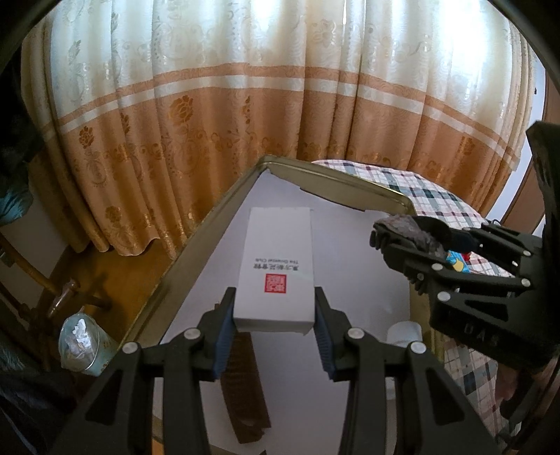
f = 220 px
### How much further from the lens than the spot at (x=372, y=235) is the spot at (x=432, y=107)? Reply in plain English.
Close to 0.230m.

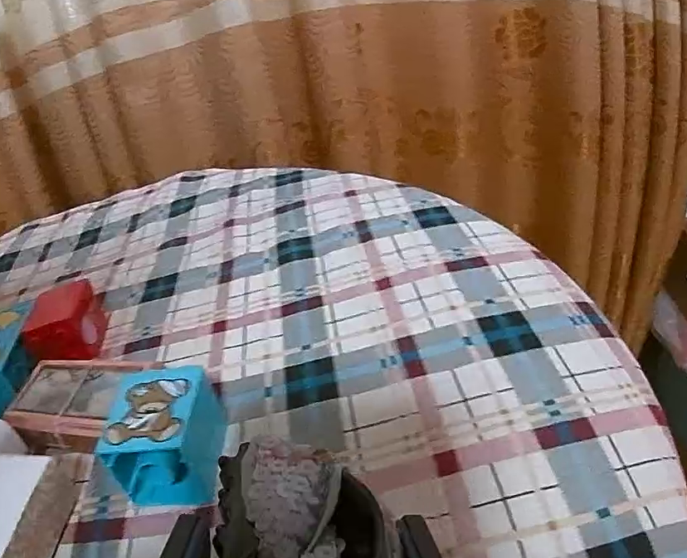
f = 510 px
### How much further from the lens than the spot at (x=623, y=400) is the spot at (x=449, y=57)? Reply in plain English.
Close to 0.451m.

